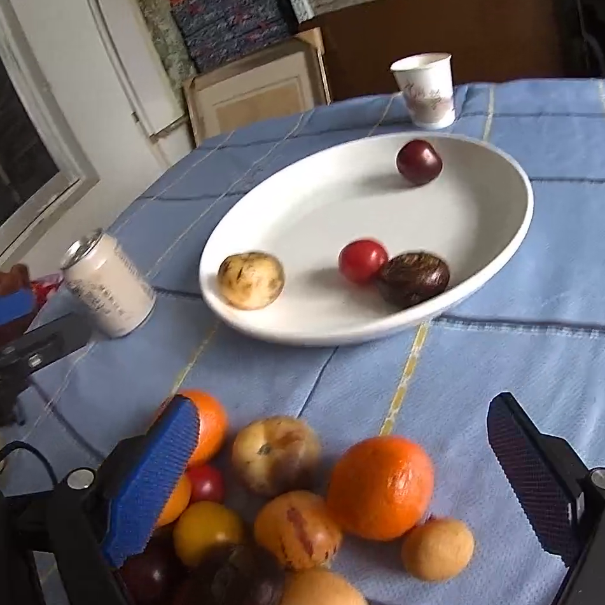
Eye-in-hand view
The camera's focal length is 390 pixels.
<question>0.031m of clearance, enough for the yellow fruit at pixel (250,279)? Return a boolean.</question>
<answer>false</answer>
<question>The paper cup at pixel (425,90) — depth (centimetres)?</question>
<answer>40.7cm</answer>
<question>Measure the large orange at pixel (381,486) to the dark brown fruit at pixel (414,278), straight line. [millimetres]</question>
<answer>120mm</answer>
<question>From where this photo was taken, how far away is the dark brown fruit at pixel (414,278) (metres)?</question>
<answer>0.220m</answer>
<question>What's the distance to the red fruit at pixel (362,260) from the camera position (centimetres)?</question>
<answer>24.6cm</answer>
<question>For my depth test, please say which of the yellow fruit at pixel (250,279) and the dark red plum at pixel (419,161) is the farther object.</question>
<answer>the dark red plum</answer>
